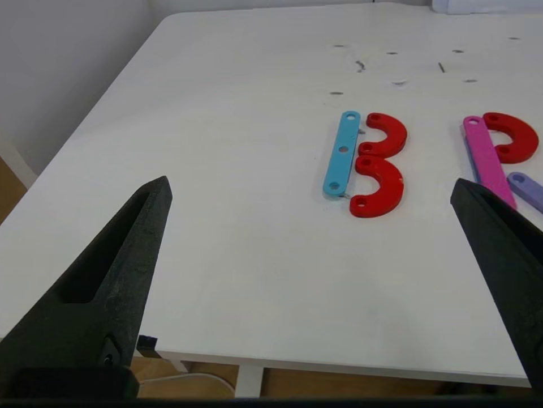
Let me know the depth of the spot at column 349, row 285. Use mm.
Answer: 267 mm
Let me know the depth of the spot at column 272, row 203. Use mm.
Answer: 330 mm
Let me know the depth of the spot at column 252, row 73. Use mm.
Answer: 491 mm
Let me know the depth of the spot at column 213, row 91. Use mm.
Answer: 472 mm
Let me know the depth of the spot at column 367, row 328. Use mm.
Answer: 244 mm
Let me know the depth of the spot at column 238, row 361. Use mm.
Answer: 247 mm
